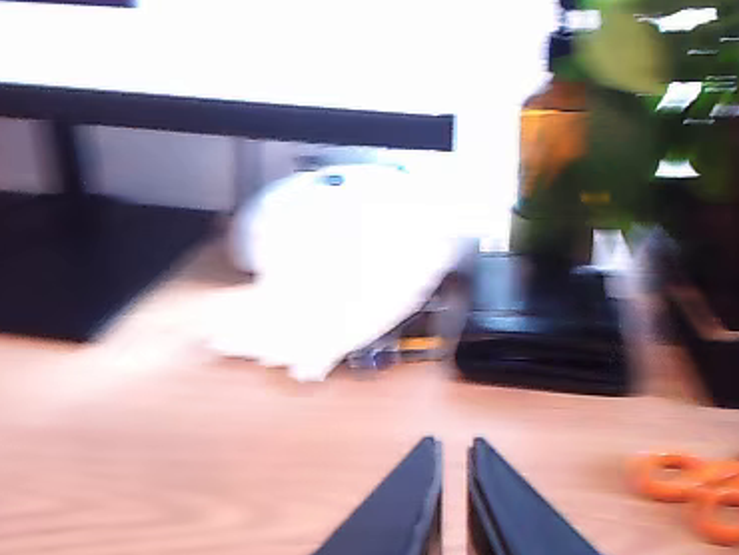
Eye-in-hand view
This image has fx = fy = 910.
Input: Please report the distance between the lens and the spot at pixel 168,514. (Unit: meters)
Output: 0.361 m
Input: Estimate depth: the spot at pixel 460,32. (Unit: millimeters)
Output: 409 mm
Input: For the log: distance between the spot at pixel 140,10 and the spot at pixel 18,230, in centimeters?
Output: 22.0 cm
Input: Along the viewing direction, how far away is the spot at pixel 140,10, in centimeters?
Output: 43.9 cm
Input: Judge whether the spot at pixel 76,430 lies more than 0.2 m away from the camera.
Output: Yes
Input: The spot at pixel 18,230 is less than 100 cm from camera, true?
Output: Yes
